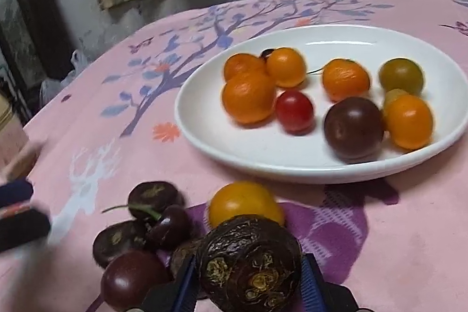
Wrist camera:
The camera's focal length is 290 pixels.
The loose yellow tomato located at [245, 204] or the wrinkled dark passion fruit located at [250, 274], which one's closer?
The wrinkled dark passion fruit.
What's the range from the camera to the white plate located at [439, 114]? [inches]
Approx. 7.3 in.
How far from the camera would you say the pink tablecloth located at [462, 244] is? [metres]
Approx. 0.126 m.
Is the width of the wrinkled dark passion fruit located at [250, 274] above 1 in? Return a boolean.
True
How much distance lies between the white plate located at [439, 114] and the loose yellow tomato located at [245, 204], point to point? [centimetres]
Approx. 16.6 cm.
